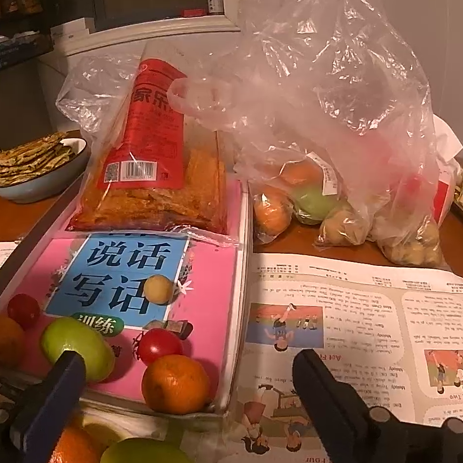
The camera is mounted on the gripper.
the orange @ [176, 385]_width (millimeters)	38
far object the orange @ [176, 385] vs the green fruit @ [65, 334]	green fruit
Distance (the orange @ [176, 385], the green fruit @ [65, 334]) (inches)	3.1
